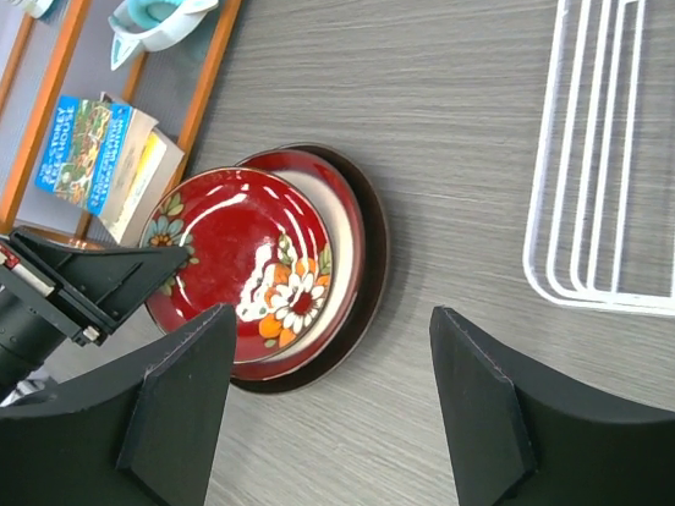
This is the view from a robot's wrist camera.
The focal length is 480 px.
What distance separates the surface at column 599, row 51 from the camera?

32.9 cm

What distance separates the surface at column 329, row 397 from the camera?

38.8 cm

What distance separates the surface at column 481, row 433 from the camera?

9.6 cm

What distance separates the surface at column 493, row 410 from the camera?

8.8 cm

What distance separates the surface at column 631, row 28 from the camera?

32.2 cm

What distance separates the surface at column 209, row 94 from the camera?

57.9 cm

